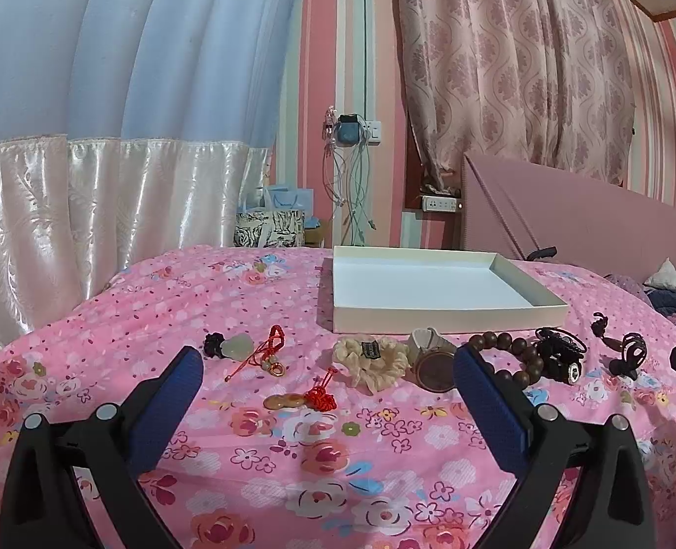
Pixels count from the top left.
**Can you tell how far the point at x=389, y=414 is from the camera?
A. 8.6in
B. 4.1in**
A. 8.6in

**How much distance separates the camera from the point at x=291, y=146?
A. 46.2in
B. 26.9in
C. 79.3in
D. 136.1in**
A. 46.2in

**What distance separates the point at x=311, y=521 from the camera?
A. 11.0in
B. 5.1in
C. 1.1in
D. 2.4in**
B. 5.1in

